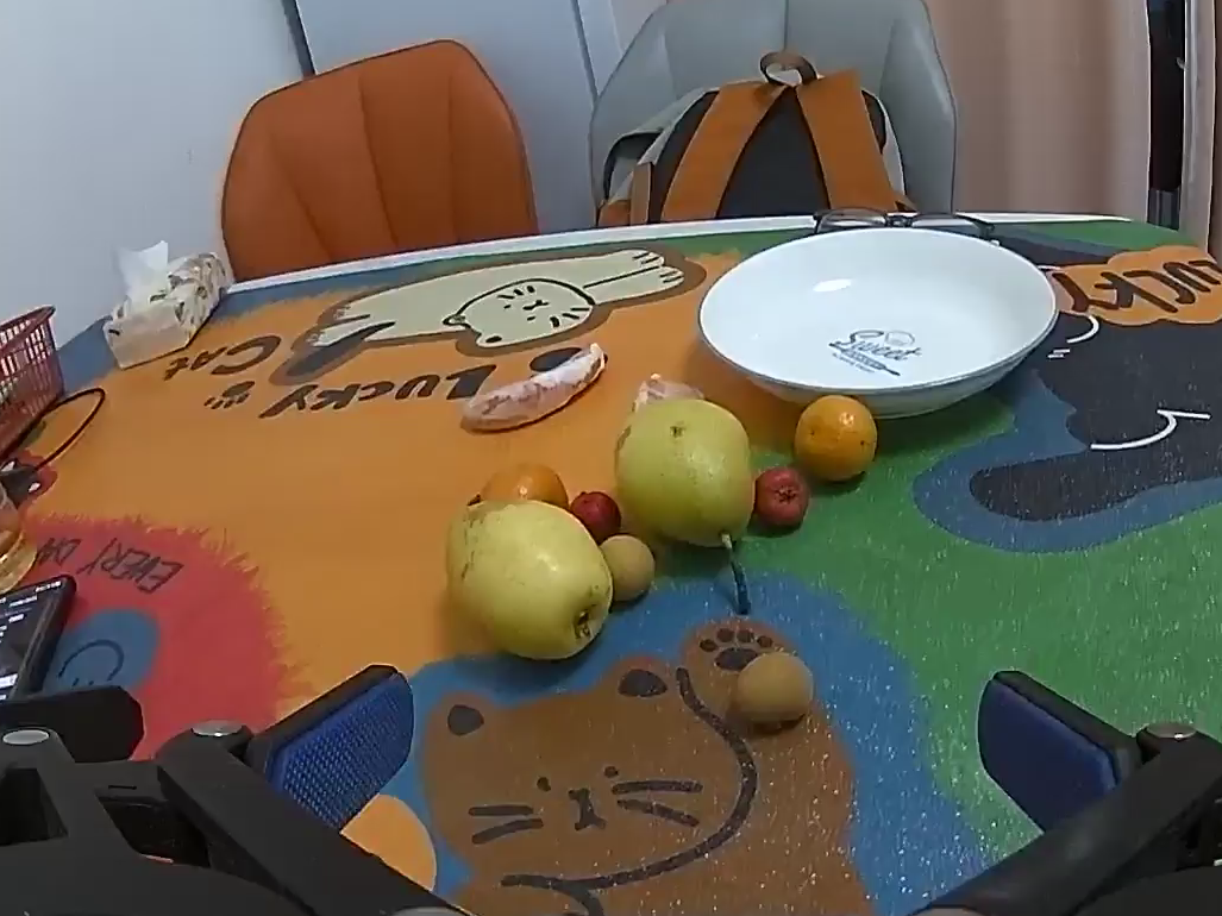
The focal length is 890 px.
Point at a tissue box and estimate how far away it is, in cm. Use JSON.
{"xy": [152, 322], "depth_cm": 71.9}
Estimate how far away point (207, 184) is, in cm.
113.5
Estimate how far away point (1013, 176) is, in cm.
165.2
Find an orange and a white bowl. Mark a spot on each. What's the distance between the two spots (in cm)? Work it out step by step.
Orange: at (833, 446), depth ≈ 40.3 cm
White bowl: at (906, 322), depth ≈ 53.0 cm
Gap across the image ≈ 10.3 cm
Depth gap = 53.0 - 40.3 = 12.7 cm
Total distance = √(gap across the image² + depth gap²) = √(10.3² + 12.7²) = 16.4 cm
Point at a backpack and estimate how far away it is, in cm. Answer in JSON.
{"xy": [760, 145], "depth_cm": 94.4}
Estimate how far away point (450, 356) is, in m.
0.61
